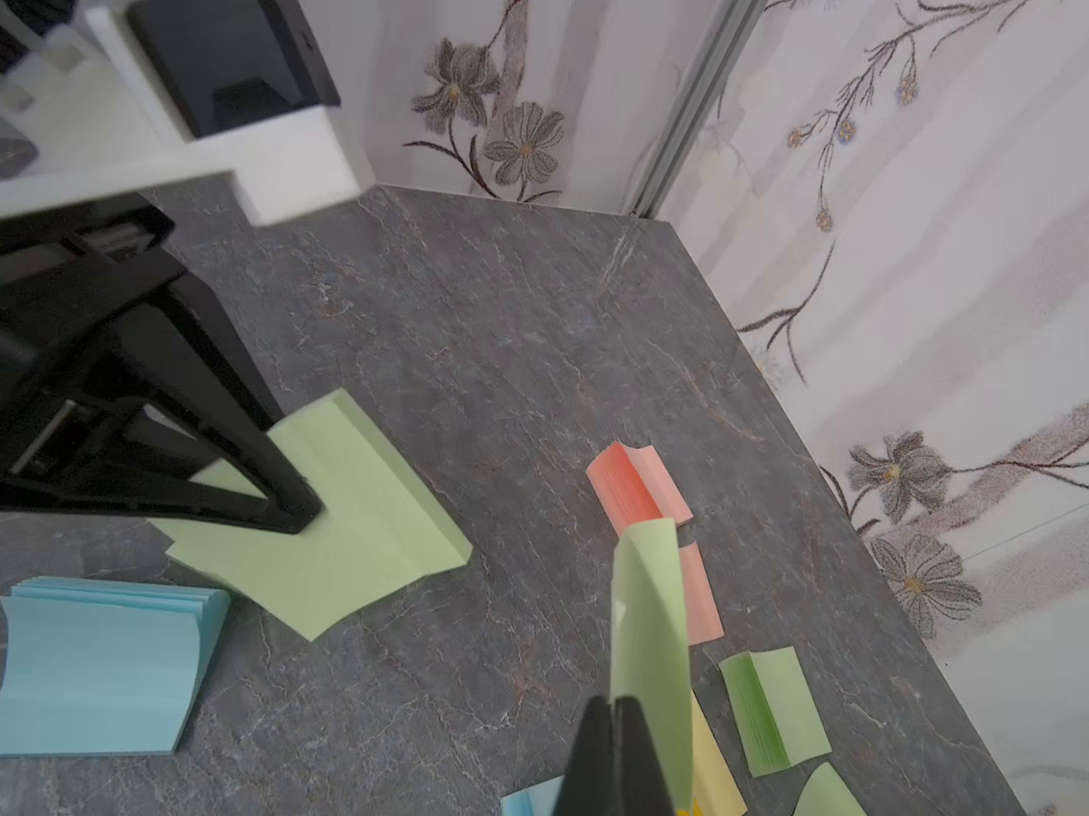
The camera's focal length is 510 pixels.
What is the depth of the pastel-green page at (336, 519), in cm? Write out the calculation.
True span ≈ 7.7 cm
Endpoints: (244, 593), (407, 464)
Apparent span = √((407 - 244)² + (593 - 464)²) = 208 px
Depth = focal length · true span / apparent span = 510 · 7.7 / 208 = 18.9 cm
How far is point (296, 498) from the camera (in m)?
0.17
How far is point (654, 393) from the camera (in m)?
0.58
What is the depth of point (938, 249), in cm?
48.9
